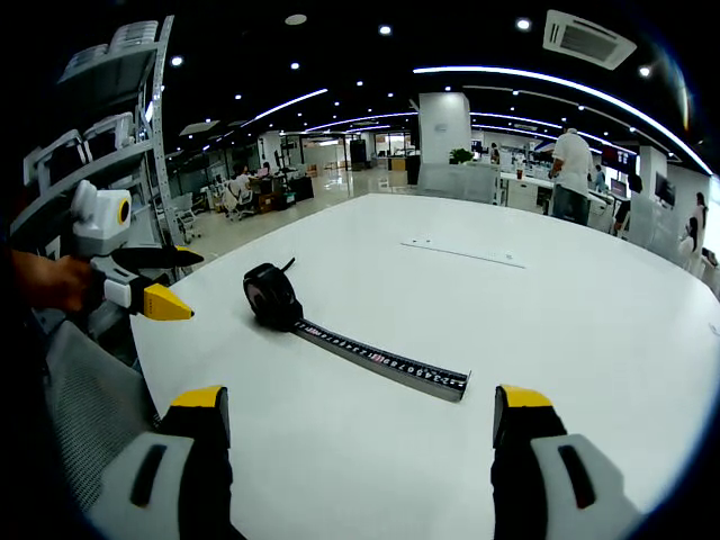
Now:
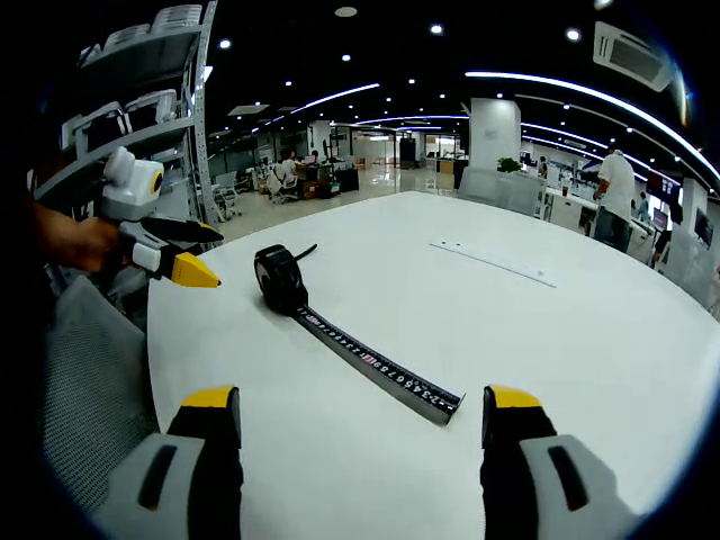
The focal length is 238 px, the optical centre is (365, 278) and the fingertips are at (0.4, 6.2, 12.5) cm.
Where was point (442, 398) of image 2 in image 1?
[452, 378]
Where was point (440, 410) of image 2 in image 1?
[452, 388]
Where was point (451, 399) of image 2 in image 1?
[460, 378]
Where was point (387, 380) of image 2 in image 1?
[398, 373]
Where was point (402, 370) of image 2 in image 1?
[410, 362]
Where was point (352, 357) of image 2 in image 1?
[360, 358]
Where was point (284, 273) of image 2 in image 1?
[278, 291]
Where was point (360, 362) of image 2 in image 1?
[369, 362]
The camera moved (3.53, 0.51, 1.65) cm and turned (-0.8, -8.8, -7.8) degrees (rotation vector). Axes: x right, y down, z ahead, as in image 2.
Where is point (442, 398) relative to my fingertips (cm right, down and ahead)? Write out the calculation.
In image 1: (452, 378)
Lens distortion: noticeable, but triangulation still works here
With the camera's turn undone = (452, 378) rotated by (0.8, 8.8, 7.8) degrees = (480, 395)
Shift in x = 480 − 442 = 38 px
Pixels from centre = 480 − 365 = 115 px
Depth = (focal length × move right − pixels from centre × move ahead) / shift = (238 × 3.53 − 115 × 1.65) / 38 = (840.14 − 189.75) / 38 = 650.39 / 38 = 17.1 cm
Right of the camera ≈ 6.4 cm
Down from the camera ≈ 9.9 cm
Offset = (right, down, depth) − fingertips = (6.4, 9.9, 17.1) − (0.4, 6.2, 12.5) = (6.0, 3.7, 4.6) cm
Between the fingers? no
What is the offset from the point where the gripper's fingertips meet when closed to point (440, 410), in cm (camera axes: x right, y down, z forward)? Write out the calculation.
In image 1: (452, 388)
Lens distortion: noticeable, but triangulation still works here
With the camera's turn undone = (452, 388) rotated by (0.8, 8.8, 7.8) degrees = (478, 405)
Shift in x = 478 − 440 = 38 px
Pixels from centre = 478 − 365 = 113 px
Depth = (focal length × move right − pixels from centre × move ahead) / shift = (238 × 3.53 − 113 × 1.65) / 38 = (840.14 − 186.45) / 38 = 653.69 / 38 = 17.2 cm
Right of the camera ≈ 6.4 cm
Down from the camera ≈ 11.1 cm
Offset = (right, down, depth) − fingertips = (6.4, 11.1, 17.2) − (0.4, 6.2, 12.5) = (6.0, 4.9, 4.7) cm
Between the fingers? no
